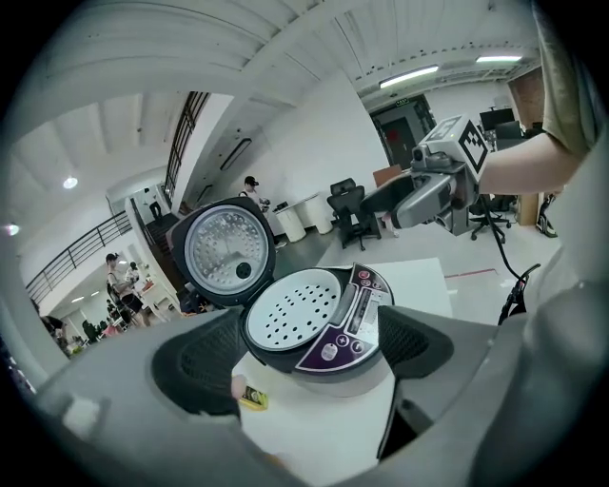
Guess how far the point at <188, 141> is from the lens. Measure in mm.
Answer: around 1938mm
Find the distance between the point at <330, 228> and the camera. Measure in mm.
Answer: around 2703mm
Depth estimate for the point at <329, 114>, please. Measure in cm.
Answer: around 192.4cm
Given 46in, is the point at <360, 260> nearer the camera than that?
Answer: no
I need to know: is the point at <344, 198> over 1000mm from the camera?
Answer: yes
